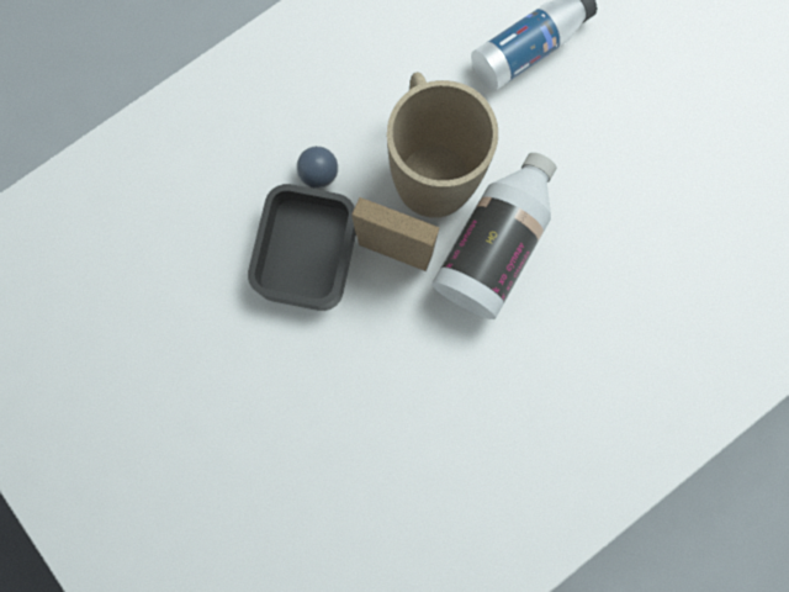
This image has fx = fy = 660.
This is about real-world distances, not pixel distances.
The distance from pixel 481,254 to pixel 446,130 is 13.0 centimetres.
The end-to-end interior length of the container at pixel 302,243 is 9.3 centimetres.
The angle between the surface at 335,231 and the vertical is 90°.
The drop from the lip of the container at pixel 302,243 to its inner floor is 3.0 centimetres.
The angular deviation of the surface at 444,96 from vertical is 1°.
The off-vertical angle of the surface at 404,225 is 90°.
